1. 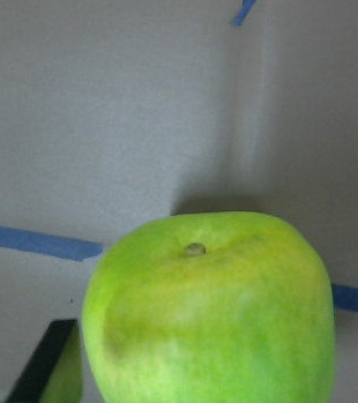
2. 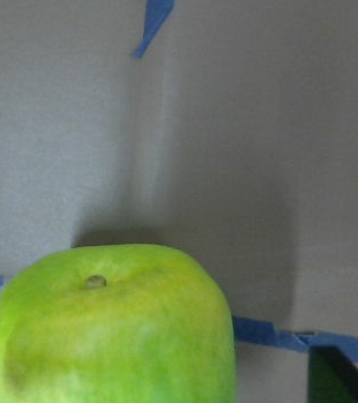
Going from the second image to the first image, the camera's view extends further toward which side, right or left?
left
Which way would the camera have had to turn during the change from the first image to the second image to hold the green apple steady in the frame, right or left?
left
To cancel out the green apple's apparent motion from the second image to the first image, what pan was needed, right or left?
right
